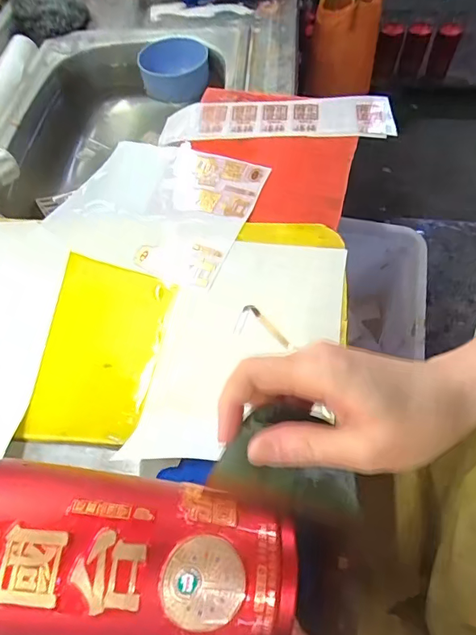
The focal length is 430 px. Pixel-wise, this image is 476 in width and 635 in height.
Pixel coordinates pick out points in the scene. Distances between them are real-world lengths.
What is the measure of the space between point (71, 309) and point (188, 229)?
148mm

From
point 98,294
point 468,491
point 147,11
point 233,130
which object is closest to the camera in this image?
point 468,491

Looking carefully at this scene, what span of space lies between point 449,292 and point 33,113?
1042 millimetres

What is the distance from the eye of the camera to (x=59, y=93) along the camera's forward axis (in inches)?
28.03

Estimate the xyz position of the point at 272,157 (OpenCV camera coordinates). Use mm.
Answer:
(42, -193, 524)

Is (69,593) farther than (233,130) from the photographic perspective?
No

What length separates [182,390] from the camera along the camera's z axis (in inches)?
15.24

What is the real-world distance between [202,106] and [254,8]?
0.330 metres

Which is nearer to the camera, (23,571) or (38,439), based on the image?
(23,571)

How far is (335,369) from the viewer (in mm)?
232

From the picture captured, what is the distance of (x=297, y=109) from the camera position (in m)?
0.575

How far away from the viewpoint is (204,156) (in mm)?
543

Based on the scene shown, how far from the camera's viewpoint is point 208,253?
0.446 metres

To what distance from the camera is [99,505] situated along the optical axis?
0.212 meters

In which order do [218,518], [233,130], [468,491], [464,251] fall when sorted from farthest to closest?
[464,251] → [233,130] → [468,491] → [218,518]

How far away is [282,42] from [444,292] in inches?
30.37

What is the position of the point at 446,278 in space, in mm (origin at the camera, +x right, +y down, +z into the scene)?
(568, -106, 1186)

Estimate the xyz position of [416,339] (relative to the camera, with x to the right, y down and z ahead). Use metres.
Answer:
(0.374, 0.046, 0.912)

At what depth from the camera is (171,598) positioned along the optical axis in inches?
7.75

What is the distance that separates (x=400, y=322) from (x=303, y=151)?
0.759 meters

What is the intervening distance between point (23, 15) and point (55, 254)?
527mm

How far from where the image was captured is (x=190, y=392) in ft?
1.271
